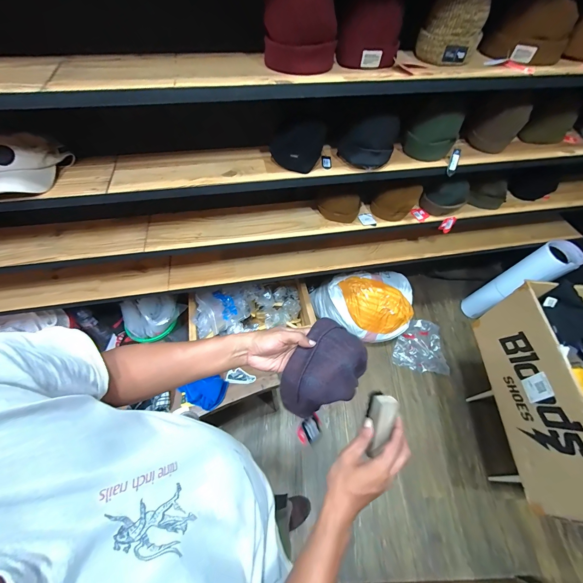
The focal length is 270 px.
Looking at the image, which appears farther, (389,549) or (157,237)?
(389,549)

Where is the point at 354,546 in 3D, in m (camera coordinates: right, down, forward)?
(0.266, 1.071, 1.132)

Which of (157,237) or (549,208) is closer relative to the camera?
(157,237)

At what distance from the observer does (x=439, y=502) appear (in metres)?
1.217

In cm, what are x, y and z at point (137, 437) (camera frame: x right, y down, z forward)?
(-17.7, 16.7, 30.9)

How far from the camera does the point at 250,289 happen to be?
4.731 feet

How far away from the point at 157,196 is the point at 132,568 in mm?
741

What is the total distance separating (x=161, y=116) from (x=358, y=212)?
65.3cm

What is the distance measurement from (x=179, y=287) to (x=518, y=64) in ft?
3.988

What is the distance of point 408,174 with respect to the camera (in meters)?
0.808

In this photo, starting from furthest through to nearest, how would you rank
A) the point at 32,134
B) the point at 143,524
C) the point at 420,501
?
the point at 420,501 → the point at 32,134 → the point at 143,524

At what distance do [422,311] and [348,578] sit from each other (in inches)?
53.47

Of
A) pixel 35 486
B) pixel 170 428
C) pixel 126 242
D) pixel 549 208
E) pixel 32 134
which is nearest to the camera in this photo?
pixel 35 486

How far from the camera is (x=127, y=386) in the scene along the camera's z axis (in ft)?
1.378

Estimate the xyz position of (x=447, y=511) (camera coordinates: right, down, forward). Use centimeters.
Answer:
(70.1, 98.6, 120.7)

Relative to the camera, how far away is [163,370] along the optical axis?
17.21 inches

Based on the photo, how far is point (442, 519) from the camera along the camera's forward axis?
1183 mm

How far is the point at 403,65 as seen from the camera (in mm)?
624

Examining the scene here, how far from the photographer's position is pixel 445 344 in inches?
63.03

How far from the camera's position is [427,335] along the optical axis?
162.6 cm

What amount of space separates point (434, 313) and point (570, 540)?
113.7 cm

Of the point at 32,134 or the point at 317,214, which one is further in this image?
the point at 317,214

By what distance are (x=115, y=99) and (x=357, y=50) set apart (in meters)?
0.511
